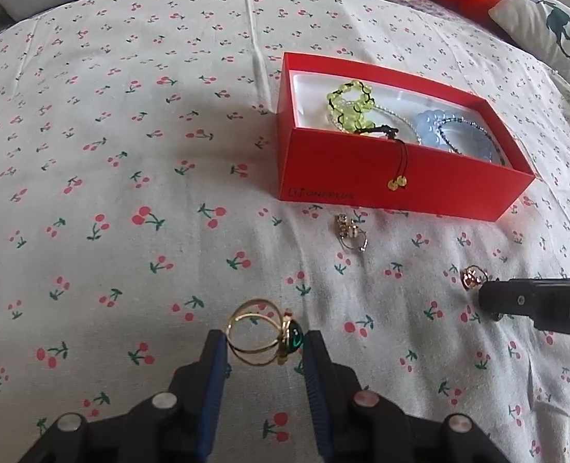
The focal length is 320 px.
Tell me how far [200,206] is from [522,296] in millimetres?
181

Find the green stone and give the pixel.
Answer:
(265,339)

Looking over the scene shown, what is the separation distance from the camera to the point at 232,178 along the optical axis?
0.191 metres

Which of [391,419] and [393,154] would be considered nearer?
[391,419]

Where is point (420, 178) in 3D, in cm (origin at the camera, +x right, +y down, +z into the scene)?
(8.1, -3.3, 17.8)

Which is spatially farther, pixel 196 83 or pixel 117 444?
pixel 196 83

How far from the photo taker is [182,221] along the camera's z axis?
16.6 centimetres

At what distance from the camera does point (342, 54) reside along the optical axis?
31.4 centimetres

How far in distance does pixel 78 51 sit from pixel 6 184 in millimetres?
204

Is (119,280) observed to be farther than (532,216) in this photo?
No

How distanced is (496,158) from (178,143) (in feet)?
0.751

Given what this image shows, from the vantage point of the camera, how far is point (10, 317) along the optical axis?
0.118 metres

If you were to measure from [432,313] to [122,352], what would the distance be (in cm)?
16.2

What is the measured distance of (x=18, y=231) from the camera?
146mm

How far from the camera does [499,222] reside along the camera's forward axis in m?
0.212

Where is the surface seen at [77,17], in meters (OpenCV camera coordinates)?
(-0.258, -0.290, 0.278)

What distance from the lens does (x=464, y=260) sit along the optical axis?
0.614 ft

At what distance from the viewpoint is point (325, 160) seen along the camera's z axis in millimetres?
167
